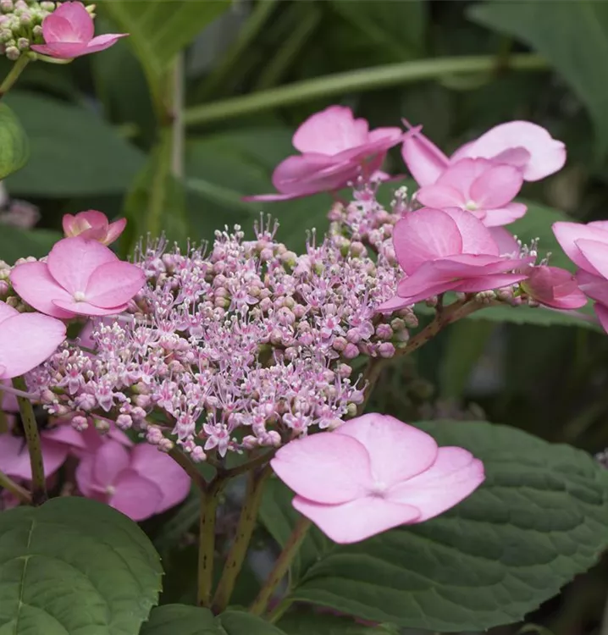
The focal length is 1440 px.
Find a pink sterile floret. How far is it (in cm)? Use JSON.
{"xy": [374, 476], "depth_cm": 25.8}
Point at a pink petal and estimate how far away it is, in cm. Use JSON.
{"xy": [356, 516], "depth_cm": 25.0}
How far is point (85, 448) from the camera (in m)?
0.313
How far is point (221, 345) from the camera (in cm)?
27.2
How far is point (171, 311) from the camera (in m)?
0.280
